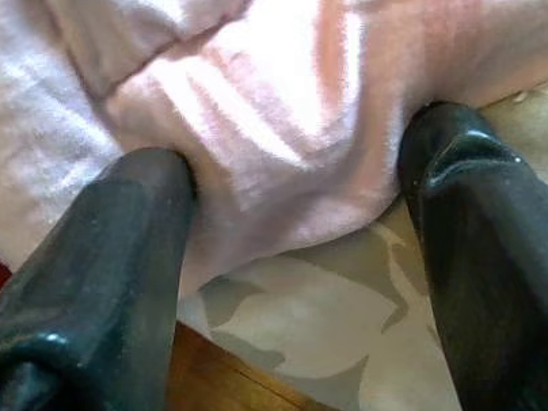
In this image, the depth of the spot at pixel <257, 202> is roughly 3.6 inches.
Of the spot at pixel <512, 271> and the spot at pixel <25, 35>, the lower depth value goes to the spot at pixel <512, 271>.
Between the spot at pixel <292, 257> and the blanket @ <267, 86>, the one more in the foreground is the blanket @ <267, 86>.
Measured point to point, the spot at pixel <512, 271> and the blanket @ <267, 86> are 1.8 inches apart.
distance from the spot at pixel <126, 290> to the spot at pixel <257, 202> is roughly 1.5 inches
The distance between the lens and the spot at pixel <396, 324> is 4.2 inches.
